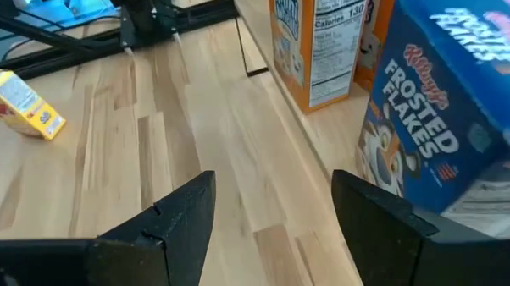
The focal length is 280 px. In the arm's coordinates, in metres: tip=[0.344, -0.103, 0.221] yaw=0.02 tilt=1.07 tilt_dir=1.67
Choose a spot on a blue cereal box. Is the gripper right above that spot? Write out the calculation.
Blue cereal box: at (436, 150)
Spot straight below the gripper: below the image
Offset right in the image ≈ 0.061 m
Offset up in the image ≈ 0.005 m
Image right, in the arm's axes = (cos(yaw), sin(yaw)) = (cos(0.02), sin(0.02)) = (1.000, 0.020)
Image up, in the arm's axes = (-sin(yaw), cos(yaw)) = (-0.020, 1.000)
Move = offset right × image right + offset up × image up = 0.061 × (1.000, 0.020) + 0.005 × (-0.020, 1.000) = (0.061, 0.006) m
Target = tip + move = (0.344, -0.103) + (0.061, 0.006) = (0.405, -0.097) m
Length of the move = √(0.061² + 0.006²) = 0.061 m
Lined up (within 0.02 m)? 0.061 ≥ 0.02, so no
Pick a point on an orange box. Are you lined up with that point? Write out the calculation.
Orange box: at (316, 7)
Spot straight below the gripper: below the image
Offset right in the image ≈ 0.030 m
Offset up in the image ≈ 0.101 m
Image right, in the arm's axes = (cos(yaw), sin(yaw)) = (cos(0.02), sin(0.02)) = (1.000, 0.020)
Image up, in the arm's axes = (-sin(yaw), cos(yaw)) = (-0.020, 1.000)
Move = offset right × image right + offset up × image up = 0.030 × (1.000, 0.020) + 0.101 × (-0.020, 1.000) = (0.028, 0.102) m
Target = tip + move = (0.344, -0.103) + (0.028, 0.102) = (0.372, -0.001) m
Length of the move = √(0.028² + 0.102²) = 0.106 m
Lined up (within 0.02 m)? 0.106 ≥ 0.02, so no
